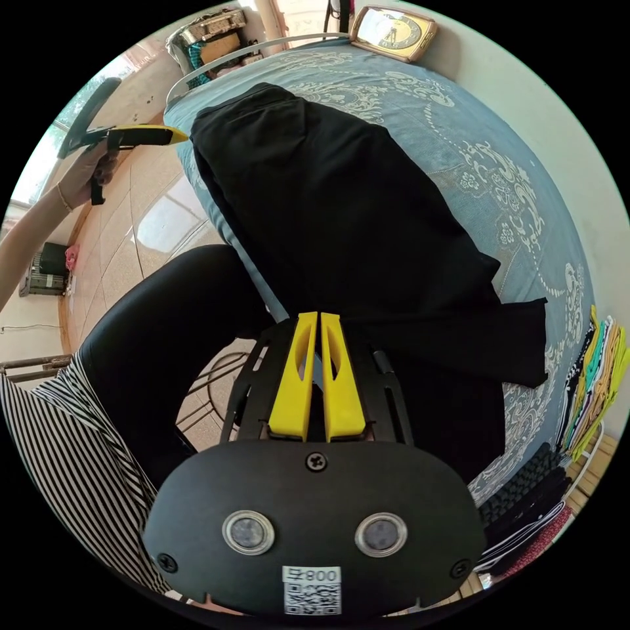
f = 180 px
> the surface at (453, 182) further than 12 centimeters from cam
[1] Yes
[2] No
1
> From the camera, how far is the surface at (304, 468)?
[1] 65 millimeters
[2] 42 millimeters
2
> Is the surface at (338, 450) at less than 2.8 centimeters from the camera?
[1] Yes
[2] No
2
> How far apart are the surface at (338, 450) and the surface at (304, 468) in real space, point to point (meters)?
0.011 meters
